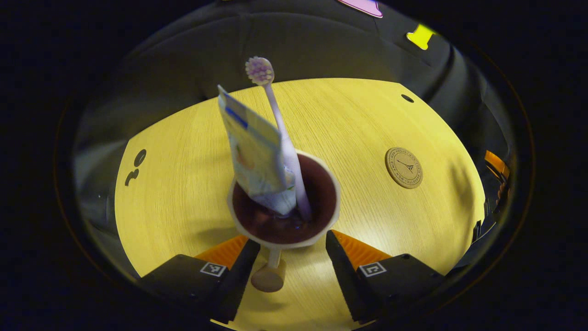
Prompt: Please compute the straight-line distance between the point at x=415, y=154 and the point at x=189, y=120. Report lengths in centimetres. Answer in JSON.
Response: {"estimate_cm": 51.2}

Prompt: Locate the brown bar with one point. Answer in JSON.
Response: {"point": null}

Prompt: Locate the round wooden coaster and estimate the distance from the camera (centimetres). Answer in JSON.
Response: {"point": [403, 167], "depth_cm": 21.9}

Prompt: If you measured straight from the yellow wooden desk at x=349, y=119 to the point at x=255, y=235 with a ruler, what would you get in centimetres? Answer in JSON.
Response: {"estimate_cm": 28.1}

